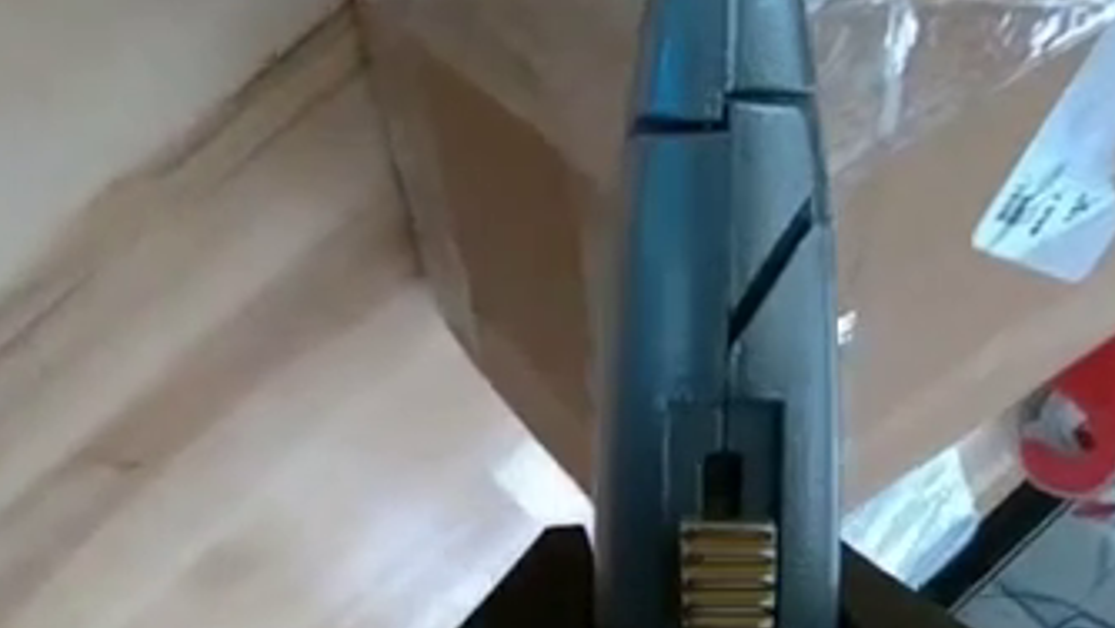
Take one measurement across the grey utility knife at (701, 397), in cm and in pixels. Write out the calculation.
Actual size: about 1.6 cm
Opposite edges: (612, 397), (836, 397)
Size in the image = 836 - 612 = 224 px
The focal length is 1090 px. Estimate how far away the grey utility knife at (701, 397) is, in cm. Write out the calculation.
Depth = focal length * actual size / size in the image = 1090 * 1.6 / 224 = 7.8 cm
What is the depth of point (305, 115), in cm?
18.2
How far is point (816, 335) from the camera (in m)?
0.079
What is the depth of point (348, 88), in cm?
18.4
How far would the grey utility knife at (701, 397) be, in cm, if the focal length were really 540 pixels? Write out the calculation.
Depth = focal length * actual size / size in the image = 540 * 1.6 / 224 = 3.9 cm
